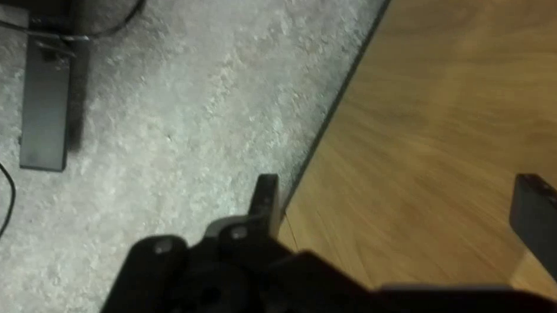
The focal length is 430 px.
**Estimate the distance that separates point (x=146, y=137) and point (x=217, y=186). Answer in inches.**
The vector from point (x=146, y=137) to point (x=217, y=186) has a length of 6.7 inches.

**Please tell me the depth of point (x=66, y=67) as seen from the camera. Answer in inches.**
The distance from the camera to point (x=66, y=67) is 29.7 inches.

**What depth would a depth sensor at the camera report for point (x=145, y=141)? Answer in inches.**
Measured from the camera, point (x=145, y=141) is 34.3 inches away.

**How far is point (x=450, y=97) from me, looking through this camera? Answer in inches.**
The depth of point (x=450, y=97) is 17.4 inches.

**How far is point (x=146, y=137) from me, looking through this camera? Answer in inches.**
From where the picture was taken, point (x=146, y=137) is about 34.3 inches away.

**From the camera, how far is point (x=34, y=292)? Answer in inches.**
Along the camera's viewing axis, point (x=34, y=292) is 36.0 inches out.

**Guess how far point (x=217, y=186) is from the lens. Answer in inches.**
The camera sees point (x=217, y=186) at a depth of 35.8 inches.

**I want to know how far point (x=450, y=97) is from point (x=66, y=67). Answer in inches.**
Taking depth into account, point (x=450, y=97) and point (x=66, y=67) are 24.8 inches apart.

